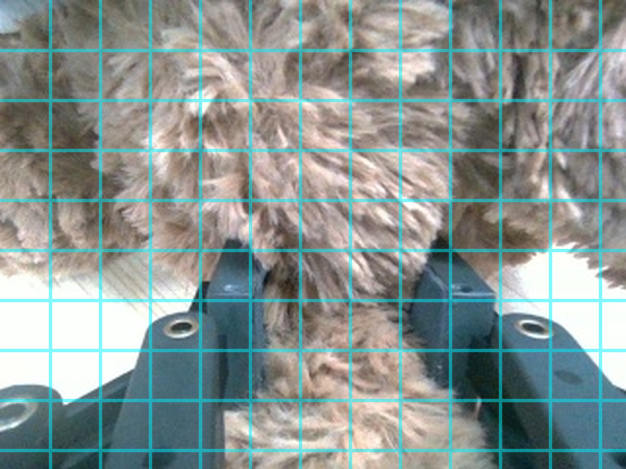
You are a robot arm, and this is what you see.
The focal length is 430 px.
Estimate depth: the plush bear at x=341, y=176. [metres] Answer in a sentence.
The camera is separated from the plush bear at x=341, y=176 by 0.076 m.
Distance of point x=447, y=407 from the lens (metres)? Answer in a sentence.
The depth at point x=447, y=407 is 0.078 m.
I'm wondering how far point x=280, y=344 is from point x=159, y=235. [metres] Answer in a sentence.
The segment joining point x=159, y=235 and point x=280, y=344 has a length of 0.036 m.
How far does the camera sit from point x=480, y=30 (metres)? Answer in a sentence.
Looking through the camera, point x=480, y=30 is about 0.069 m away.
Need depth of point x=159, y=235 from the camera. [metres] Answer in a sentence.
The camera sees point x=159, y=235 at a depth of 0.092 m.
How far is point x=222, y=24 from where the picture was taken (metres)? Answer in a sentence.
The camera is separated from point x=222, y=24 by 0.073 m.
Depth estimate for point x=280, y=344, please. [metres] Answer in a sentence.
The camera sees point x=280, y=344 at a depth of 0.084 m.
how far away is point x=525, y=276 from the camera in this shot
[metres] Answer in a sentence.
In camera coordinates, point x=525, y=276 has a depth of 0.150 m.
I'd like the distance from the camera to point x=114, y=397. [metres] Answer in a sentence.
The distance between the camera and point x=114, y=397 comes out to 0.063 m.
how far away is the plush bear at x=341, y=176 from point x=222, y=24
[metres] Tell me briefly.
Straight-line distance, point x=222, y=24 to the plush bear at x=341, y=176: 0.034 m.
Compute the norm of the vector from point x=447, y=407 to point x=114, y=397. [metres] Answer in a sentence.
Point x=447, y=407 and point x=114, y=397 sit about 0.057 m from each other.
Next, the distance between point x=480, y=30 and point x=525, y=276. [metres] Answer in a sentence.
The real-world distance between point x=480, y=30 and point x=525, y=276 is approximately 0.104 m.
